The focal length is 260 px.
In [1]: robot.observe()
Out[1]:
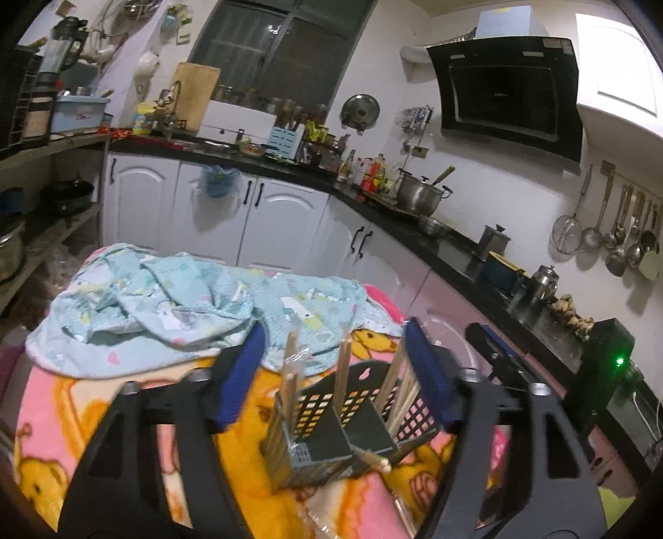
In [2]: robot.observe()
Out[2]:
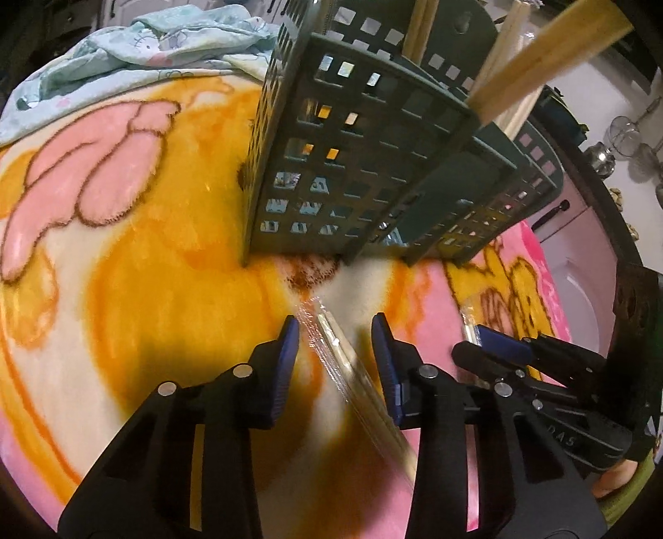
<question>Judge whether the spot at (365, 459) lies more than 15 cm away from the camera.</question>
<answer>no</answer>
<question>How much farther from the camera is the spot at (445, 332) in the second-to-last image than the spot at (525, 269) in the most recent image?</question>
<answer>39.4 cm</answer>
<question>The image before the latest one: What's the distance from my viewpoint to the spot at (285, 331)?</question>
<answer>42.3 cm</answer>
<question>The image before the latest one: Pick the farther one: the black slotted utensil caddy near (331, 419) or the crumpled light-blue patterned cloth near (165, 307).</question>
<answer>the crumpled light-blue patterned cloth</answer>
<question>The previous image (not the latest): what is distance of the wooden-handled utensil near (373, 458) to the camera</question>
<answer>13.5 cm</answer>
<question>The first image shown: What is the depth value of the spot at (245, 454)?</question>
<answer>22.7 cm</answer>
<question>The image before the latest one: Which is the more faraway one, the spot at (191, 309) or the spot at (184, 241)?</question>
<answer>the spot at (184, 241)</answer>
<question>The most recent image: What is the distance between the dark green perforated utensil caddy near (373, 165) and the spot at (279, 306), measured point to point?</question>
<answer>7.6 cm</answer>
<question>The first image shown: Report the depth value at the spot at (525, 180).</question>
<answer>90.2 cm</answer>
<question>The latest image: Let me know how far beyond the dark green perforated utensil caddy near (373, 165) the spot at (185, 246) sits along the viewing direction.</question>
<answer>2.8 cm</answer>
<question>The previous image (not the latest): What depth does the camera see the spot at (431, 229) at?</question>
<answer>91.7 cm</answer>
